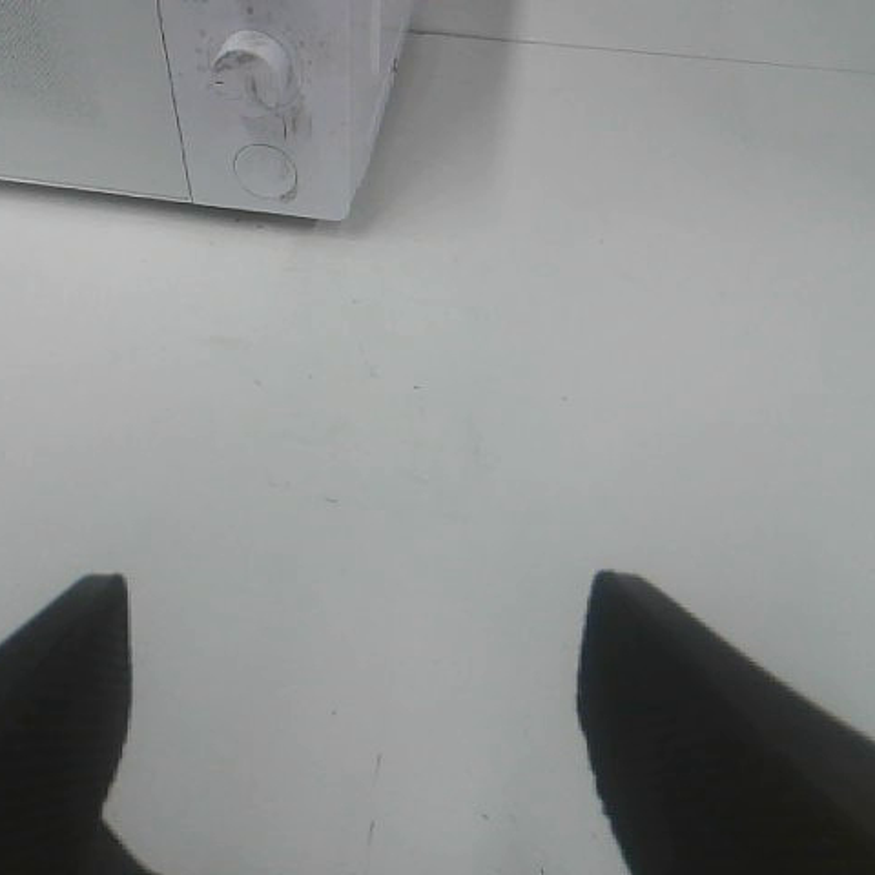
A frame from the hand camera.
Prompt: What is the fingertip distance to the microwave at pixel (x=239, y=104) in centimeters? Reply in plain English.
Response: 37.9cm.

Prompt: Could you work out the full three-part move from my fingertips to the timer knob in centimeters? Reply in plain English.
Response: Move 4.1cm left, 6.5cm up and 36.2cm forward.

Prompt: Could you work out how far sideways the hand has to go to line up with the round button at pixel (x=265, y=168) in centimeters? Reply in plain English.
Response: Close to 4.1cm left.

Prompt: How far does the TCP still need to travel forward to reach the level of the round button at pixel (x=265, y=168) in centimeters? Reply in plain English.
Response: 41.2cm more.

